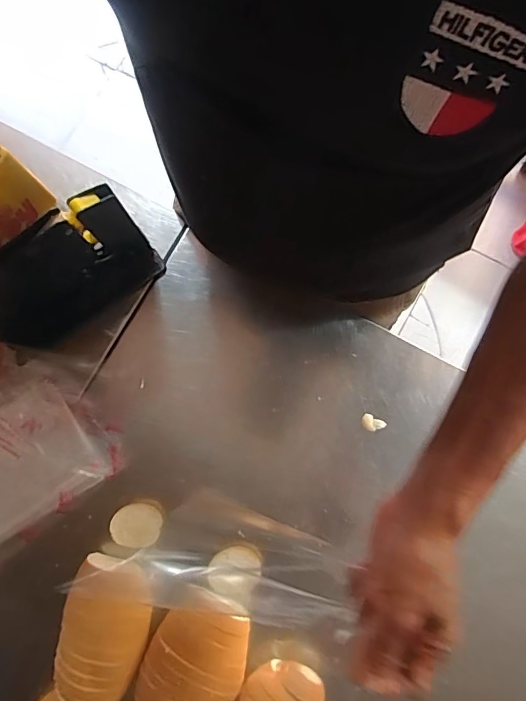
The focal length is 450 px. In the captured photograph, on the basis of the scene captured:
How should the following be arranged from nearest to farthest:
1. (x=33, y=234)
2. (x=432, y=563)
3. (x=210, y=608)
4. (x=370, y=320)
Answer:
1. (x=432, y=563)
2. (x=33, y=234)
3. (x=210, y=608)
4. (x=370, y=320)

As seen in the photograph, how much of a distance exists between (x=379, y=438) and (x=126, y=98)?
1.455 meters

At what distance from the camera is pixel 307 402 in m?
0.533

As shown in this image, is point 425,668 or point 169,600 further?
point 169,600

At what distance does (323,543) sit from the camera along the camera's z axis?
496 mm

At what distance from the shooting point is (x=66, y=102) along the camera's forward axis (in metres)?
1.344

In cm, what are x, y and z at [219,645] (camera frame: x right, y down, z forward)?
(-4.4, 29.9, 45.6)

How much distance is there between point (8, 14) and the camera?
3.793 feet

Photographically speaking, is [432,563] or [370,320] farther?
[370,320]

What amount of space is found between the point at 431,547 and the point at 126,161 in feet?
5.095

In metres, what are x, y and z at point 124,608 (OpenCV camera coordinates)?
(-0.143, 0.268, 0.465)

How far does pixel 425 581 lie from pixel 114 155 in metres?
1.563

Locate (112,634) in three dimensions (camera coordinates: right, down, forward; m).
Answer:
(-0.150, 0.285, 0.451)

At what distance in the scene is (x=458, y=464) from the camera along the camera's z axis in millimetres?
305

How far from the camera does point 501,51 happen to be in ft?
0.510

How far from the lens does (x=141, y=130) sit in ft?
4.974

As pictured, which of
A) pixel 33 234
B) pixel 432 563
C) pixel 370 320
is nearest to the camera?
pixel 432 563

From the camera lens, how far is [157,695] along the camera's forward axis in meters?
0.433

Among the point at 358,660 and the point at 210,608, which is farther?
the point at 210,608

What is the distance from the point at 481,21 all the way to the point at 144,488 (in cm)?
50.4

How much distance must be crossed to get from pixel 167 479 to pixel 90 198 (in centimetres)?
31.8

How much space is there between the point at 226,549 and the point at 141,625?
0.111m

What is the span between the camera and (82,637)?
447 millimetres
